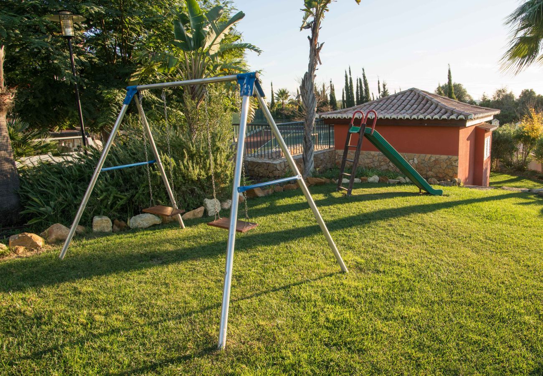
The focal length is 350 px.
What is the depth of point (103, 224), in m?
5.746
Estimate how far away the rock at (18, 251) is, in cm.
486.3
